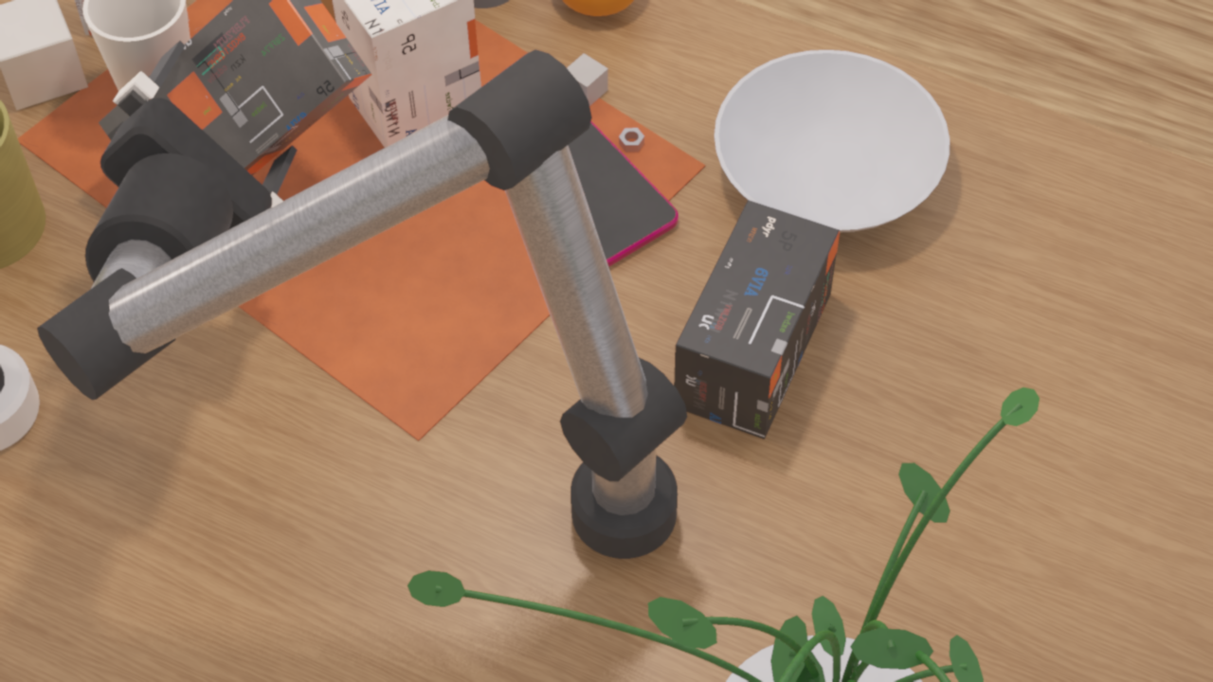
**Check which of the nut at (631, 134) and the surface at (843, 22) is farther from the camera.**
The surface at (843, 22)

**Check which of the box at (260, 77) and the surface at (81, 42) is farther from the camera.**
The surface at (81, 42)

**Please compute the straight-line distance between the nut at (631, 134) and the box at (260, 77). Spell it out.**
Twenty-nine centimetres

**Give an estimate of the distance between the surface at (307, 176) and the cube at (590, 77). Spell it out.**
Twenty-two centimetres

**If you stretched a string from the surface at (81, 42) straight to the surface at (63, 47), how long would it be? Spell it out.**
Seven centimetres

